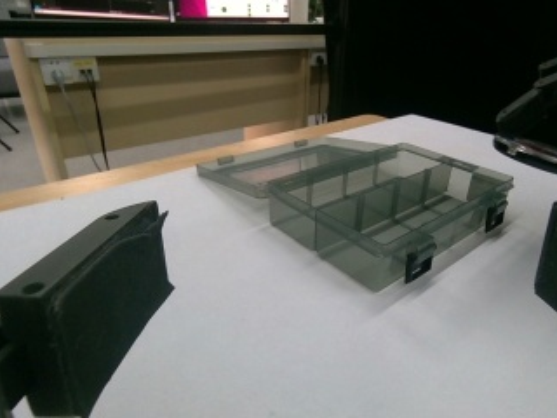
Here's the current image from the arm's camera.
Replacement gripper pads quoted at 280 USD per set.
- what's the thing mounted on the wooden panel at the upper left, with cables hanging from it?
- It's a set of electrical outlets with cables plugged in.
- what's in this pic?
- A wrist or gripper camera view of a white-topped table with an open clear grey plastic organizer on it, black gripper parts at the sides, and another desk with screens behind.
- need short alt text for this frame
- An open, empty translucent compartment case on a white tabletop, seen between black gripper fingers.
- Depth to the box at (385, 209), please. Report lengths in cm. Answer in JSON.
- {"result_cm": 34.1}
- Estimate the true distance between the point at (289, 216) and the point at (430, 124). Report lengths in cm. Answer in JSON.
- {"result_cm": 43.1}
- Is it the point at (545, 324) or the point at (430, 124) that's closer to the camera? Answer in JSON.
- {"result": "point at (545, 324)"}
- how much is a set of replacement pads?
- A set is quoted at 280 USD.
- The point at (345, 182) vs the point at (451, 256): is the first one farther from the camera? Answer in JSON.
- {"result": true}
